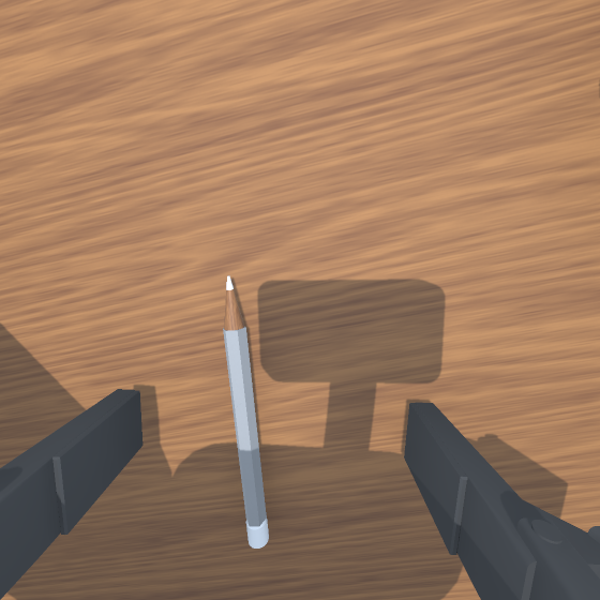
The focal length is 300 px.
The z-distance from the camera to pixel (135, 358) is 120 mm.
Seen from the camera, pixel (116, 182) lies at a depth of 107 mm.
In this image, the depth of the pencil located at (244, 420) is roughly 112 mm.
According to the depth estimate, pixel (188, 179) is 105 mm from the camera.
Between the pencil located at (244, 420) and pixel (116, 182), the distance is 99 mm.
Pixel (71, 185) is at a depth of 108 mm.
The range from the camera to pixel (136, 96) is 101 mm.
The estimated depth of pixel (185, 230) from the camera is 108 mm.
